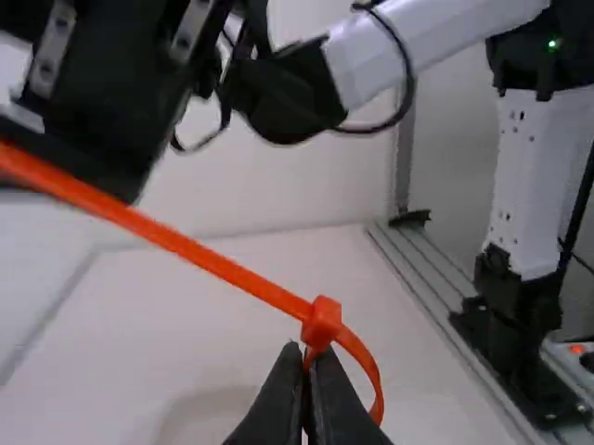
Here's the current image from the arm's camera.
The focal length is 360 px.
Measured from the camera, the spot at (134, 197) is 15 centimeters away.
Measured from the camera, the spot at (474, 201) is 102 centimeters away.
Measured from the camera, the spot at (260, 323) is 64 centimeters away.
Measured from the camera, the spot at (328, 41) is 24 centimeters away.
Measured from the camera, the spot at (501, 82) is 34 centimeters away.
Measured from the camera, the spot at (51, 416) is 48 centimeters away.
